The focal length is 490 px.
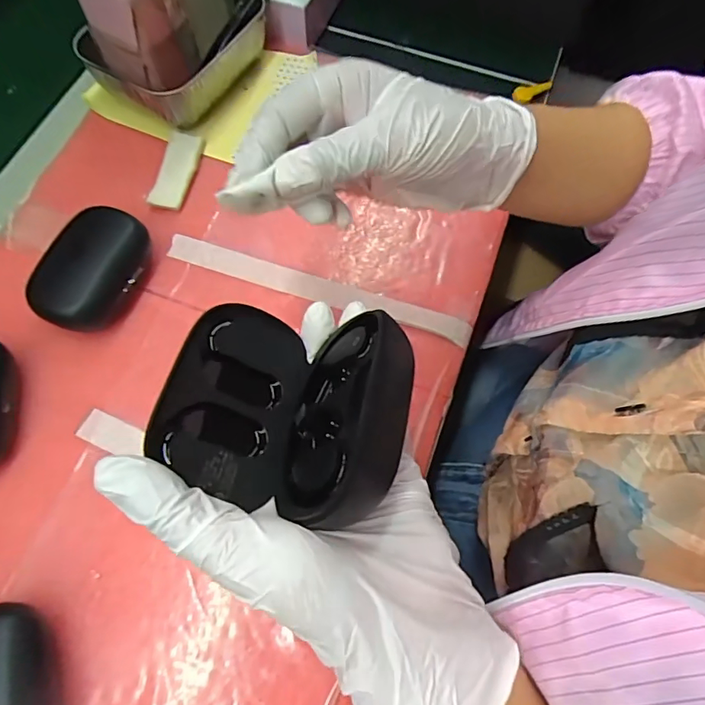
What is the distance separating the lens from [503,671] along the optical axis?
0.550 feet

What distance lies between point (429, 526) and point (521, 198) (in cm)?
20.4

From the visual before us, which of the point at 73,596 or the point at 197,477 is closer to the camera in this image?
the point at 197,477

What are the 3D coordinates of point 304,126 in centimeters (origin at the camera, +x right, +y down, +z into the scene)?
(-2.2, -10.4, 22.4)

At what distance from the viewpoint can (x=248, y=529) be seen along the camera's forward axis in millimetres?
165

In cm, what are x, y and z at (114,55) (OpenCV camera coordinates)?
(-16.7, -20.9, 34.4)

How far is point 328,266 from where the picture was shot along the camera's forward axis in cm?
34.8

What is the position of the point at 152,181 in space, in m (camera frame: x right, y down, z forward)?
(-0.150, -0.128, 0.367)

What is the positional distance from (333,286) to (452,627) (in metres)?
0.229

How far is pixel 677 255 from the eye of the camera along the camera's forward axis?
20.9 centimetres

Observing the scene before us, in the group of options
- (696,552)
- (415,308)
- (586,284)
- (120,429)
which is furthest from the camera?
(415,308)

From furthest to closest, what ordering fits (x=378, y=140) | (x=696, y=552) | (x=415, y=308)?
(x=415, y=308) → (x=378, y=140) → (x=696, y=552)

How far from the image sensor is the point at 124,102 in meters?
0.384

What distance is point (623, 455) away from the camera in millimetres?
177

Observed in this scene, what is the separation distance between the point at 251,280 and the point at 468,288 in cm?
15.5

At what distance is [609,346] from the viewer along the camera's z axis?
0.218 m

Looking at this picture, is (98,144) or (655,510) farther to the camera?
(98,144)

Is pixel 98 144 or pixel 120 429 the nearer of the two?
pixel 120 429

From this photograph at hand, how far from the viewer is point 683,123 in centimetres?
27.9

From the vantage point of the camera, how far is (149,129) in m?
0.388

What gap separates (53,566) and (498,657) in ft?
0.790

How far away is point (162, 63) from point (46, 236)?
0.148 metres

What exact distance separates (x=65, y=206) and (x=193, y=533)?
1.000ft
